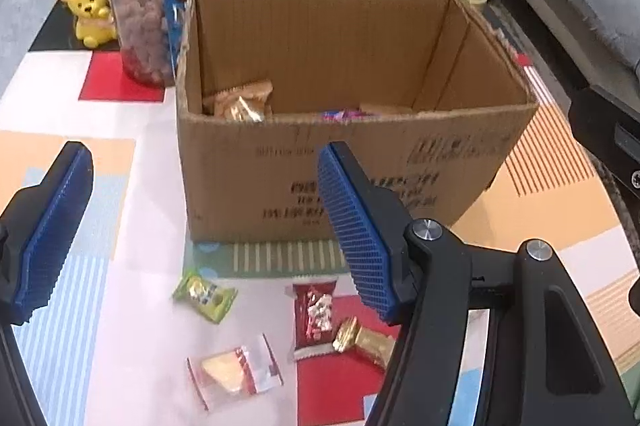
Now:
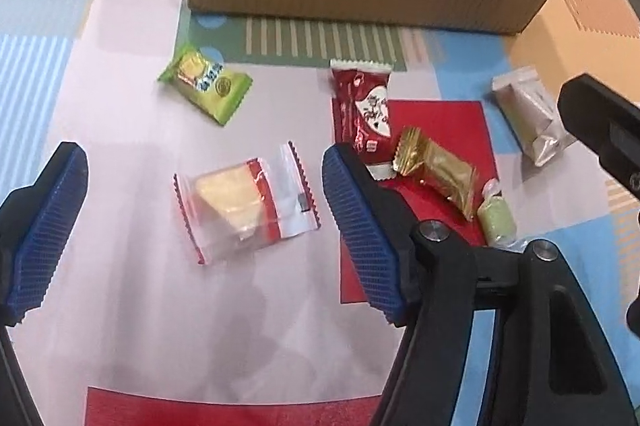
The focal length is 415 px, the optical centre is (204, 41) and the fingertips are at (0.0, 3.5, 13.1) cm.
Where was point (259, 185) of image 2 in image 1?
[242, 363]
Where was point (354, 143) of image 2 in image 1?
[305, 334]
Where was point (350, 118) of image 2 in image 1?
[304, 318]
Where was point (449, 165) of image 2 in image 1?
[375, 342]
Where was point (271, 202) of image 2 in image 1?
[250, 373]
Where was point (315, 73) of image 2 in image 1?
[283, 283]
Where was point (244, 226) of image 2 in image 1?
[233, 388]
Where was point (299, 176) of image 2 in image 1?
[269, 355]
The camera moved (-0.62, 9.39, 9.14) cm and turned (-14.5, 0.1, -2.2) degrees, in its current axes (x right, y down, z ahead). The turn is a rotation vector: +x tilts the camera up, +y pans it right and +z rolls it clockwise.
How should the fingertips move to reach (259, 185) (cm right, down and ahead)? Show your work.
Same point in image 1: (242, 363)
Lens distortion: too large to triangulate
Estimated depth ≈ 16.9 cm
Right of the camera ≈ 2.3 cm
Down from the camera ≈ 6.1 cm
From the fingertips = (right, down, depth) - fingertips = (2.3, 6.1, 16.9) - (0.0, 3.5, 13.1) = (2.3, 2.6, 3.8) cm
Is that point where the fingertips would close? no
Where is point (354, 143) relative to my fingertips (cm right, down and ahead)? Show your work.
Same point in image 1: (305, 334)
Lens distortion: too large to triangulate
Estimated depth ≈ 17.6 cm
Right of the camera ≈ 6.8 cm
Down from the camera ≈ 4.6 cm
From the fingertips = (right, down, depth) - fingertips = (6.8, 4.6, 17.6) - (0.0, 3.5, 13.1) = (6.8, 1.1, 4.5) cm
Is that point where the fingertips would close? no
